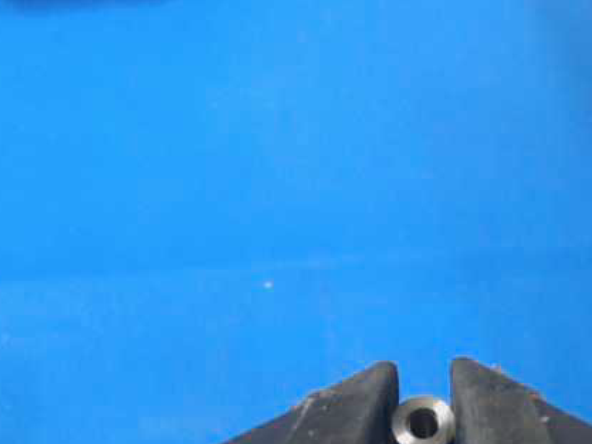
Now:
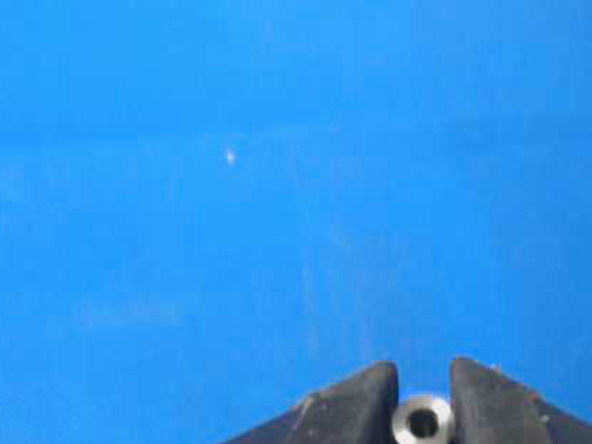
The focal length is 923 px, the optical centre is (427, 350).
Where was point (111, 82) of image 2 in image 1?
[163, 215]
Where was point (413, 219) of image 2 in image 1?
[427, 340]
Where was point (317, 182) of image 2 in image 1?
[343, 306]
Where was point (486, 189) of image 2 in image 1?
[491, 313]
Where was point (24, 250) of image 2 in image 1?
[89, 368]
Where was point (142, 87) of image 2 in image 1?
[191, 219]
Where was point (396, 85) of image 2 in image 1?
[413, 218]
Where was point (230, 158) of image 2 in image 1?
[267, 284]
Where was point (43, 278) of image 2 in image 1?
[105, 393]
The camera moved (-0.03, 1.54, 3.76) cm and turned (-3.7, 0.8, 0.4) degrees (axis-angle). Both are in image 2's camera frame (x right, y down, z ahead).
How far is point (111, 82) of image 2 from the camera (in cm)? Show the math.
In image 1: (163, 215)
Lens distortion: small
Without the rotation = (163, 215) rotated by (3.7, -0.8, -0.4) degrees = (145, 155)
Shift in y = 155 - 82 = 73 px
Pixels from centre = 155 - 350 = -195 px
Depth = (focal length · move down - pixels from centre · move ahead) / shift = (923 · 1.54 - (-195) · 3.76) / 73 = (1421.42 - (-733.2)) / 73 = 2154.62 / 73 = 29.5 cm
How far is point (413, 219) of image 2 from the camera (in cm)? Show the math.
In image 1: (427, 340)
Lens distortion: small
Without the rotation = (427, 340) rotated by (3.7, -0.8, -0.4) degrees = (414, 280)
Shift in y = 280 - 219 = 61 px
Pixels from centre = 280 - 350 = -70 px
Depth = (focal length · move down - pixels from centre · move ahead) / shift = (923 · 1.54 - (-70) · 3.76) / 61 = (1421.42 - (-263.2)) / 61 = 1684.62 / 61 = 27.6 cm
